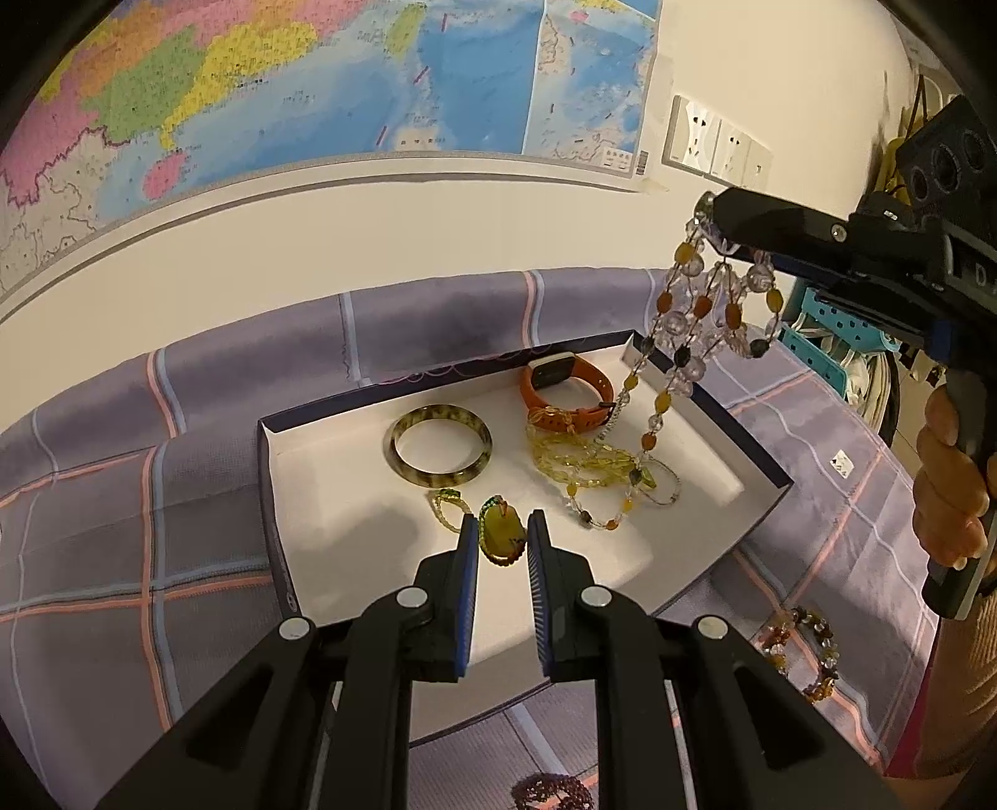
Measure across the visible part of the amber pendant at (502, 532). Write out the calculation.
Actual size ≈ 2.5 cm
Opposite edges: (500, 495), (504, 566)
Size in pixels = sqrt((504 - 500)^2 + (566 - 495)^2) = 71 px
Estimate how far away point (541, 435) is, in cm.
24.6
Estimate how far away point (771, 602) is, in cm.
17.6
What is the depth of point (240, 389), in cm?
25.2
